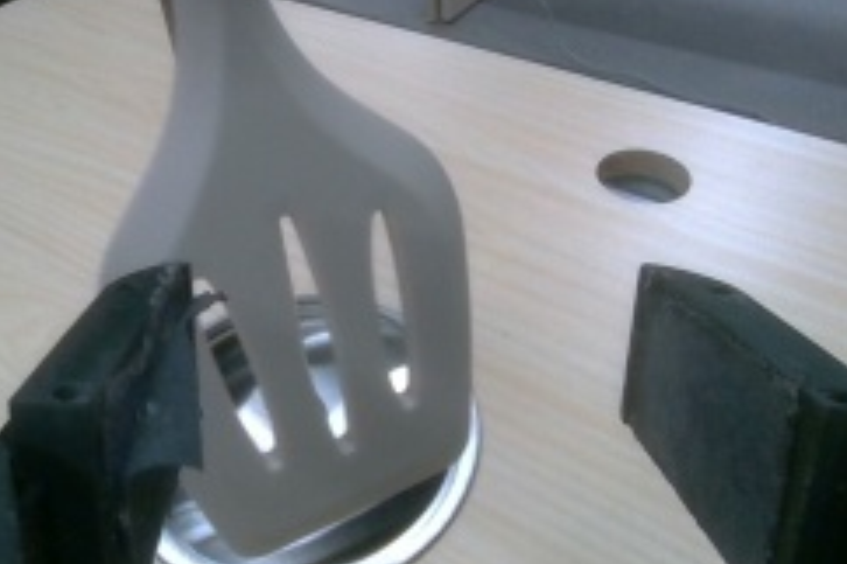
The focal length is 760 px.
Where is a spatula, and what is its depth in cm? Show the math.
Position in the image: (278, 152)
Edges: (121, 228), (388, 124)
Size in pixels = √((388 − 121)² + (228 − 124)²) = 287 px
Physical size ≈ 5.7 cm
Depth = focal length × physical size / size in pixels = 760 × 5.7 / 287 = 15.1 cm
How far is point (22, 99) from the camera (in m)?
0.531
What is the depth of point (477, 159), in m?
0.443
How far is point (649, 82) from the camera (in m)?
1.688
